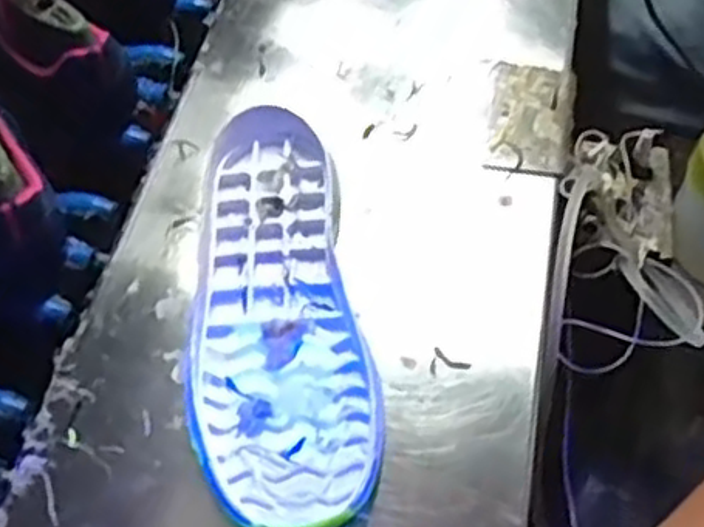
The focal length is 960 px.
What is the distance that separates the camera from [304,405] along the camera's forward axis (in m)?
0.467

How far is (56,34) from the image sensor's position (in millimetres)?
586

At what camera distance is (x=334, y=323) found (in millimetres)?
488

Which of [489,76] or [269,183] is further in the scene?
[489,76]

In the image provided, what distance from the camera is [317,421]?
463 mm

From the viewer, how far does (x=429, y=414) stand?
18.45 inches

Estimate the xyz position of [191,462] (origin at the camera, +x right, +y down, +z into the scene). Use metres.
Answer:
(-0.077, 0.095, 0.461)

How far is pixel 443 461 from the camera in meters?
0.455

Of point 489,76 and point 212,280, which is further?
point 489,76

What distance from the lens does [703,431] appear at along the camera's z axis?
121.7cm

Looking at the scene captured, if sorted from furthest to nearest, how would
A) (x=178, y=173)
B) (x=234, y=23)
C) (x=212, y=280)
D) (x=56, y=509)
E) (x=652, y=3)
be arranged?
(x=652, y=3) → (x=234, y=23) → (x=178, y=173) → (x=212, y=280) → (x=56, y=509)

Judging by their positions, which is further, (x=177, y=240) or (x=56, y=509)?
(x=177, y=240)

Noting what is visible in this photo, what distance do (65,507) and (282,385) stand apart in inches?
4.55

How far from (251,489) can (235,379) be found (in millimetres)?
58

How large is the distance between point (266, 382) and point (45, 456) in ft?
0.372

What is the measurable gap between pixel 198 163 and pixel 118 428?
6.75 inches

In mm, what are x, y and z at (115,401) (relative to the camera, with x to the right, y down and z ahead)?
(-119, 69, 483)

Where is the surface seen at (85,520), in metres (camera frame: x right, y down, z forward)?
(-0.124, 0.119, 0.451)

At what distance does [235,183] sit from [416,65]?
148 mm

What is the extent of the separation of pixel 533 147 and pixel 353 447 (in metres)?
0.214

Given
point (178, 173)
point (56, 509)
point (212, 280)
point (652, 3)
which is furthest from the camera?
point (652, 3)

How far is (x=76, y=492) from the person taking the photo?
1.505 ft

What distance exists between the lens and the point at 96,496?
456 mm
